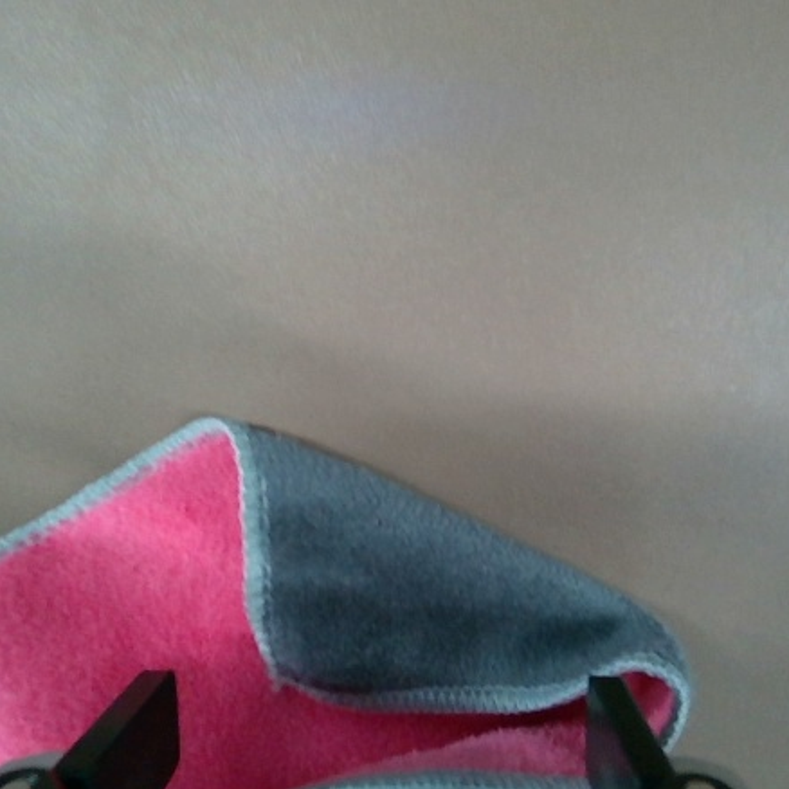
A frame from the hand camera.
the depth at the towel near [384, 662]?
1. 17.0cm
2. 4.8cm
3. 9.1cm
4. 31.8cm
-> 1
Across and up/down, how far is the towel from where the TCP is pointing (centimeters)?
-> 0.1cm to the left / 0.4cm up
